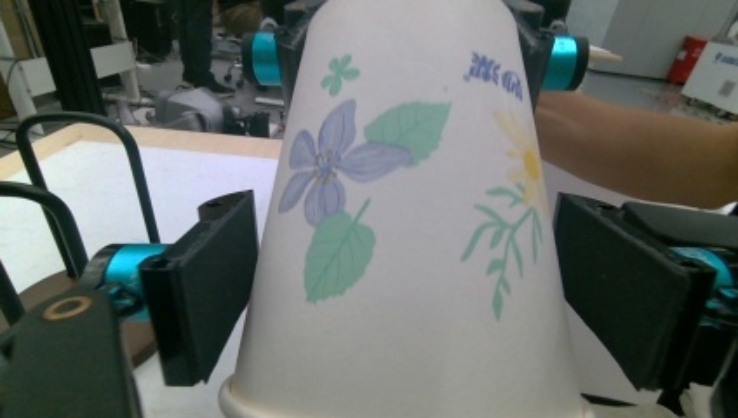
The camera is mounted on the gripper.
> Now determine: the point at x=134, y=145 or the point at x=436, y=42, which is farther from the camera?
the point at x=134, y=145
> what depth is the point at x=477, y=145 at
7 centimetres
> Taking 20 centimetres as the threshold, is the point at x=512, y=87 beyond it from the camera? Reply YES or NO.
NO
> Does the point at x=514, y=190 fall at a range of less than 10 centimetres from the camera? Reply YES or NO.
YES
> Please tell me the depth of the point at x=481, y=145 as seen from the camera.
7 centimetres
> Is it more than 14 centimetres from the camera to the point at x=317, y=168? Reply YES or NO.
NO
